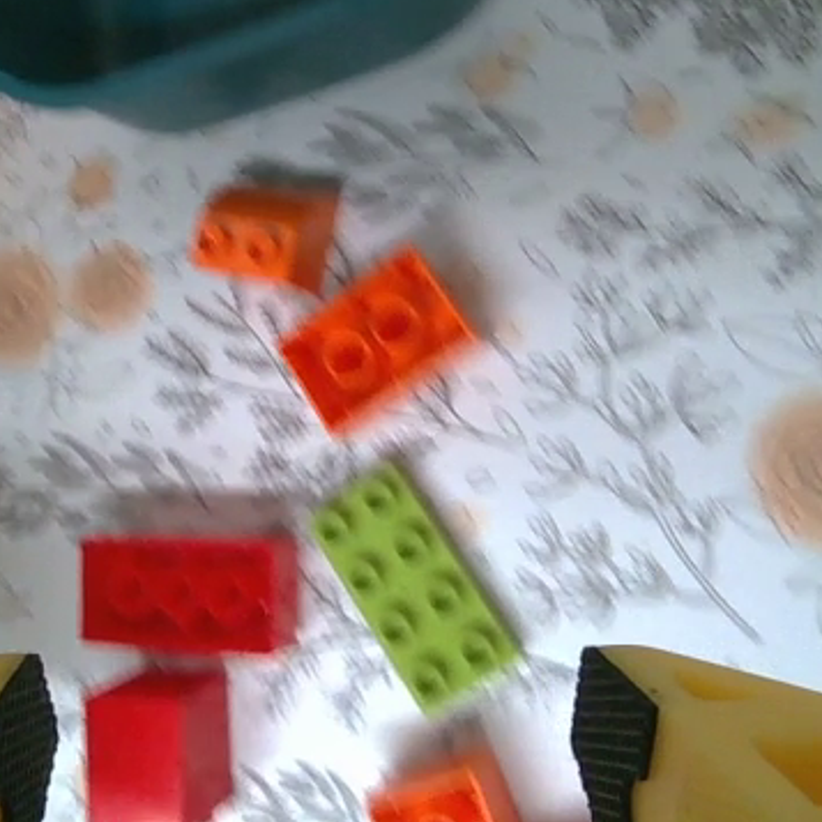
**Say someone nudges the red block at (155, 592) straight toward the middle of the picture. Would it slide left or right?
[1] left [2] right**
[2]

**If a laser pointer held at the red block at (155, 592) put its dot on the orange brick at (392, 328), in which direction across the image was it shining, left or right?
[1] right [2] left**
[1]

